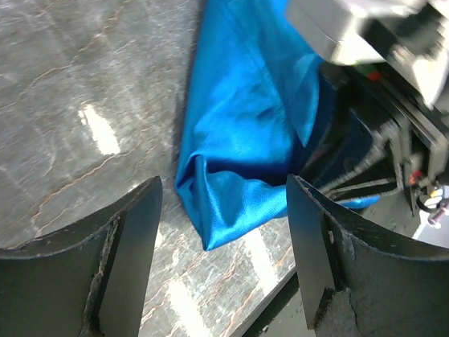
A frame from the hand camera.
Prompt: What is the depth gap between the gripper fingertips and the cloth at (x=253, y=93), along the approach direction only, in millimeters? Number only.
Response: 79

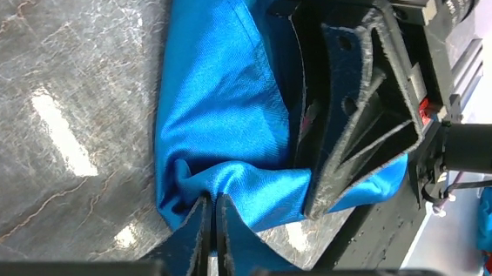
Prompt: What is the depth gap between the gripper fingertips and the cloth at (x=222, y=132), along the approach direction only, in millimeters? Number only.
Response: 39

